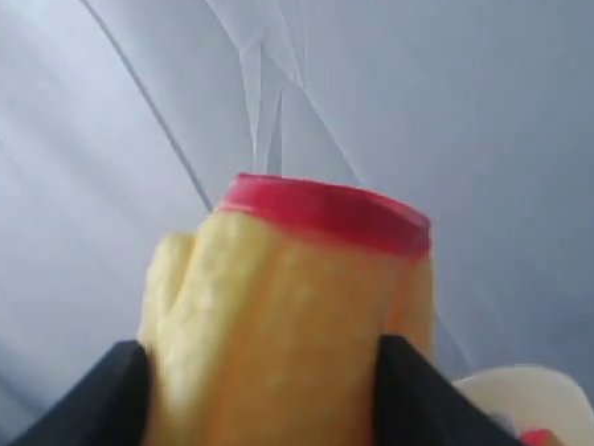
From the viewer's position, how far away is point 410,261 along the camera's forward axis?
0.12m

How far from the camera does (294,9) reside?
49.7 centimetres

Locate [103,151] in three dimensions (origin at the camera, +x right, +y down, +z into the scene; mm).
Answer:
(-174, -65, 579)

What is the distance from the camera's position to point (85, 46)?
0.54 metres

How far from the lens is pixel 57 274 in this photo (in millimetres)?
653

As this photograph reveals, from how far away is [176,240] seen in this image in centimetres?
11.9

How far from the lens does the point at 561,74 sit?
1.595 ft

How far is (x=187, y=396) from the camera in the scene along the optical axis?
104 millimetres

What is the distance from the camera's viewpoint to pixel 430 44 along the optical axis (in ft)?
1.61

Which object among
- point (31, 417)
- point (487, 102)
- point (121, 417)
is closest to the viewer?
point (121, 417)

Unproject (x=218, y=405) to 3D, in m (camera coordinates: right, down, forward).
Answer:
(-0.012, 0.029, 0.103)

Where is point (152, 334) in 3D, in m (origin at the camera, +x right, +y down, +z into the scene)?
(-0.025, 0.019, 0.113)

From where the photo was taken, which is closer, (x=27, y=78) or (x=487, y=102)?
(x=487, y=102)

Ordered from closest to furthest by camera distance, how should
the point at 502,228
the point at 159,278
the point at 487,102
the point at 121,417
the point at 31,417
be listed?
the point at 121,417 < the point at 159,278 < the point at 487,102 < the point at 502,228 < the point at 31,417

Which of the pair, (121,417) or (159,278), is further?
(159,278)

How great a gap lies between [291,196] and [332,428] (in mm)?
39

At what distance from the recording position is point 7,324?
0.70 metres

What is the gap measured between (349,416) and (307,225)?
3.2 centimetres

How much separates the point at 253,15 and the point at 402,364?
44.3 cm

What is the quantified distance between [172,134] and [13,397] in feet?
1.35

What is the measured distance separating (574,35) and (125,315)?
472mm

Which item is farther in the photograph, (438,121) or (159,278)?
(438,121)

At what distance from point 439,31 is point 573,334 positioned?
280mm
